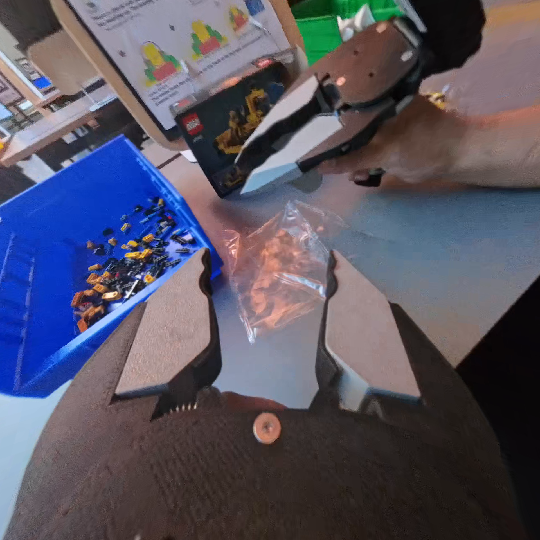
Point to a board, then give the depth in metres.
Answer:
(181, 44), 0.345 metres

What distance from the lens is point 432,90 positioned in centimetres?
35.7

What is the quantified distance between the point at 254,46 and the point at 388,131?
14.03 inches

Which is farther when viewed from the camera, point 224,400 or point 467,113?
point 467,113

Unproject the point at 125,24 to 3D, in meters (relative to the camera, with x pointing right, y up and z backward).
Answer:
(-0.200, 0.340, -0.314)

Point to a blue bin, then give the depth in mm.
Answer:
(87, 181), 360 mm

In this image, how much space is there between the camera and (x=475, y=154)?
0.622 feet

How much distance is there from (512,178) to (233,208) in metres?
0.302

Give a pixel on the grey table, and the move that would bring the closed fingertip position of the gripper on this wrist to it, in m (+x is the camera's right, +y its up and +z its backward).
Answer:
(423, 248), offset (0.145, 0.005, -0.060)

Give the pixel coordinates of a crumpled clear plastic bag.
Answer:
[277,277]

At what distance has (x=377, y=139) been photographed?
0.627 ft

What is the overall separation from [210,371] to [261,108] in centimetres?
32.9

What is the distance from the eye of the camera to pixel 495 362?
0.152 metres

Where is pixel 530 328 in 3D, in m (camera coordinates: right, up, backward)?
(0.179, -0.040, -0.156)

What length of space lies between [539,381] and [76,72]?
6.425ft

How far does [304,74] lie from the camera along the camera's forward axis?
0.200m

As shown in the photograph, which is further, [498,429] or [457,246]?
[457,246]

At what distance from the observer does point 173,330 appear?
7.8 cm

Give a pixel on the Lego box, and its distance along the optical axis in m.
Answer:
(222, 131), 0.295 m

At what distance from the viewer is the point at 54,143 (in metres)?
1.303

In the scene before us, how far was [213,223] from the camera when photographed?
0.330 m

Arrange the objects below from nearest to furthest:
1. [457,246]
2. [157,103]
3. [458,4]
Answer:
[458,4] < [457,246] < [157,103]
